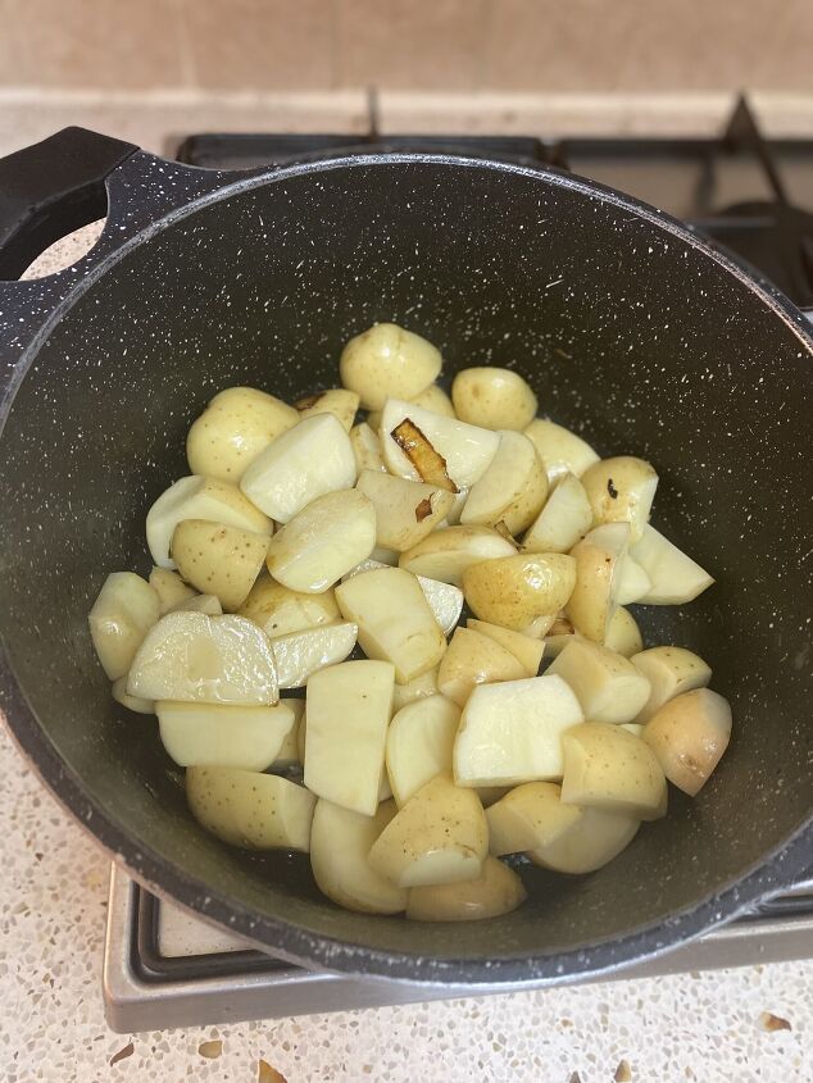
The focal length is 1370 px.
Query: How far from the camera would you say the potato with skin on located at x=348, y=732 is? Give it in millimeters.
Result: Approximately 440 mm.
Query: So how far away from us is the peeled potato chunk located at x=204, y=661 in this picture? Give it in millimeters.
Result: Approximately 440 mm.
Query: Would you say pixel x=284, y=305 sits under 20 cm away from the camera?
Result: No.
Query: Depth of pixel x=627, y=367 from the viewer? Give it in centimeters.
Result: Approximately 51.9 cm.
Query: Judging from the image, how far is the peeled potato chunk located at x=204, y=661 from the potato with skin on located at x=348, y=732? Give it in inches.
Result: Approximately 2.0 in.
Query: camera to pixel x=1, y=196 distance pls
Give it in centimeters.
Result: Approximately 43.1 cm.
